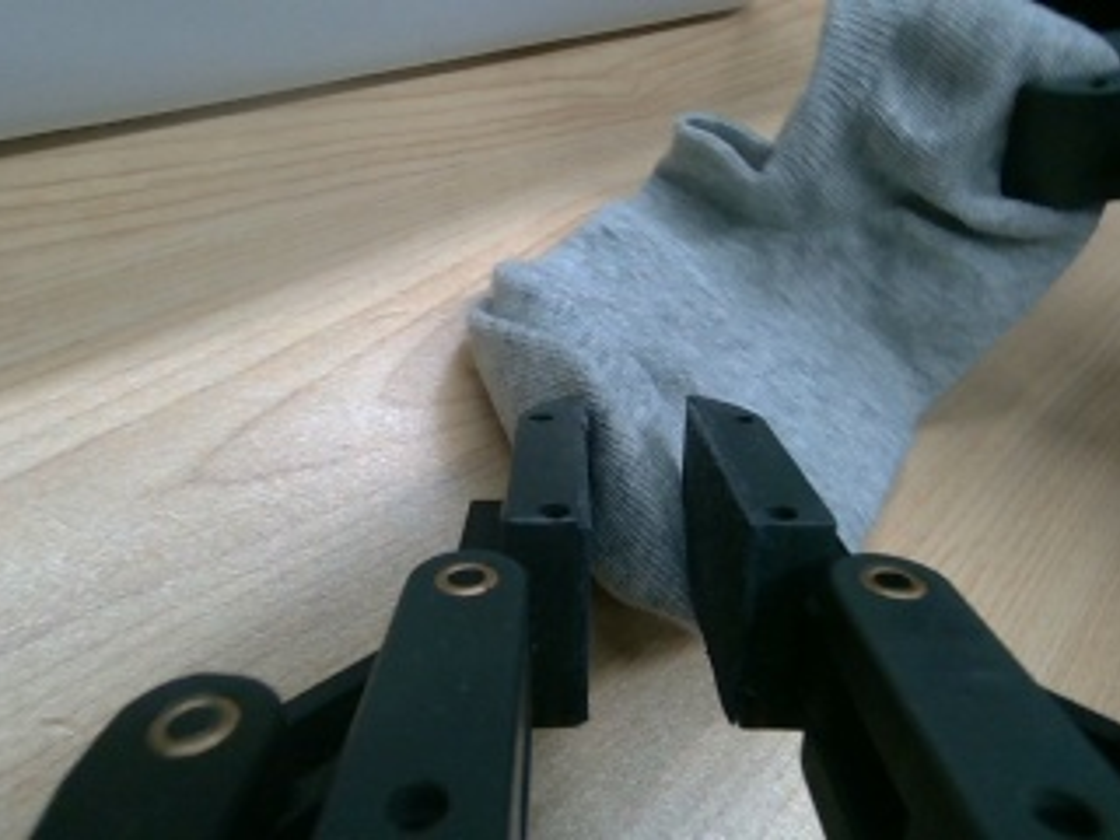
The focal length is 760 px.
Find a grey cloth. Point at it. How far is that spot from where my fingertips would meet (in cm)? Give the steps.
Where the fingertips would meet: pixel (625, 471), depth ≈ 11.4 cm
Grey cloth: pixel (799, 285), depth ≈ 15.2 cm
Forward = object depth - fingertip depth = 15.2 - 11.4 = 3.8 cm
Right of the fingertips ≈ 3.8 cm
Down from the fingertips ≈ -3.5 cm
Distance = √(forward² + right² + down²) = √(3.8² + 3.8² + (-3.5)²) = 6.4 cm
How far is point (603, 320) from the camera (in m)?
0.122
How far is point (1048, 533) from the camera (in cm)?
16.3
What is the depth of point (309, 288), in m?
0.129
